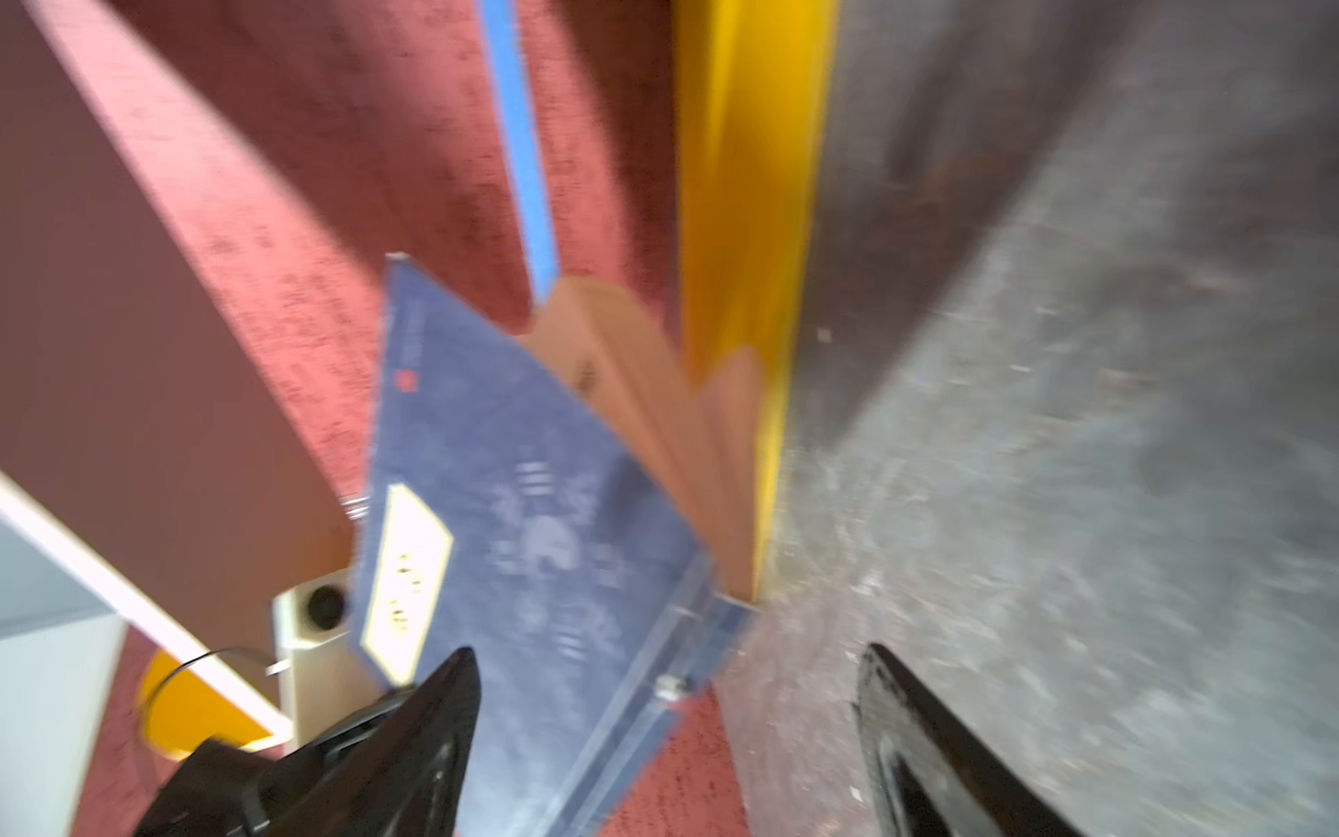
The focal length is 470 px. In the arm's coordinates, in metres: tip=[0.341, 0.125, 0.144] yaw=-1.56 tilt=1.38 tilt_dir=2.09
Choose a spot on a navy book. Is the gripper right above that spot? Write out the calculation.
Navy book: pixel (532, 553)
Spot straight below the gripper: (1189, 531)
Offset right in the picture ≈ -0.042 m
Offset up in the picture ≈ -0.035 m
Picture right, in the arm's axes = (cos(yaw), sin(yaw)) = (cos(-1.56), sin(-1.56)) = (0.011, -1.000)
Picture up, in the arm's axes = (-sin(yaw), cos(yaw)) = (1.000, 0.011)
Move = offset right × picture right + offset up × picture up = -0.042 × (0.011, -1.000) + (-0.035) × (1.000, 0.011) = (-0.035, 0.042) m
Goal = tip + move = (0.341, 0.125) + (-0.035, 0.042) = (0.306, 0.167) m
Length of the move = √((-0.035)² + 0.042²) = 0.055 m
Lined up (within 0.02 m)? 0.055 ≥ 0.02, so no
